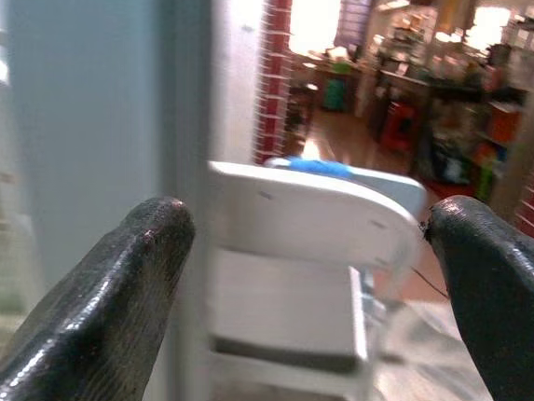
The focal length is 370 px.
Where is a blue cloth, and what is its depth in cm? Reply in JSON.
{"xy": [313, 166], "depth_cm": 82.3}
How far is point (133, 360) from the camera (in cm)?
6.8
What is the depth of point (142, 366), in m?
0.07
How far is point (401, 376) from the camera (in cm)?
107.3
